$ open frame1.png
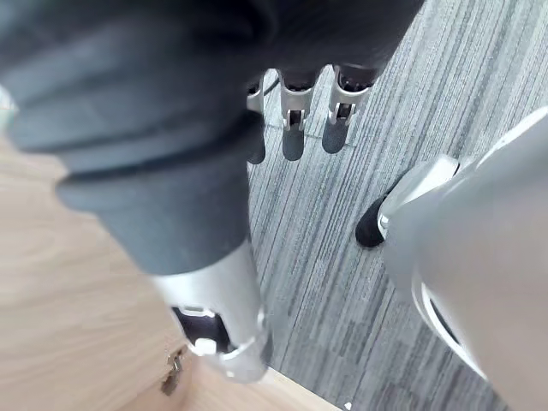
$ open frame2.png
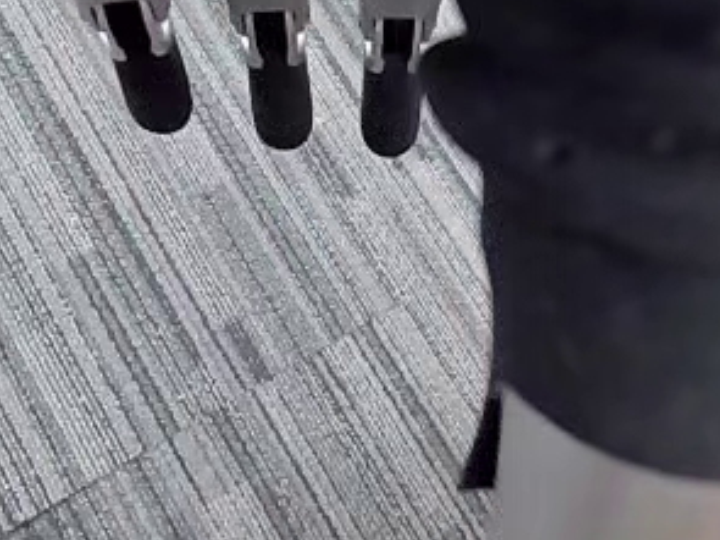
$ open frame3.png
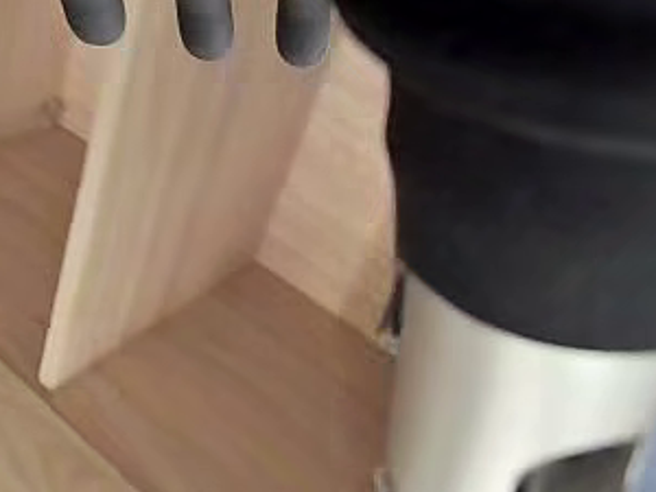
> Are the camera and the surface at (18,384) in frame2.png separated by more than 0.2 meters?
yep
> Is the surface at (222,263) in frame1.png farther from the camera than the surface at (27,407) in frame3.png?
nope
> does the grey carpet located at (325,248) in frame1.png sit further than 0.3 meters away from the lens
yep
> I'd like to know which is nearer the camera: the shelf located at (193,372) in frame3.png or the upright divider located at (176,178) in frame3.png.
the upright divider
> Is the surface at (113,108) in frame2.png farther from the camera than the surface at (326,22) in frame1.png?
yep
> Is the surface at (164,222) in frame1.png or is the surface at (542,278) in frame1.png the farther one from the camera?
the surface at (542,278) in frame1.png
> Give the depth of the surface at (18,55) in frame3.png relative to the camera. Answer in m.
0.829 meters
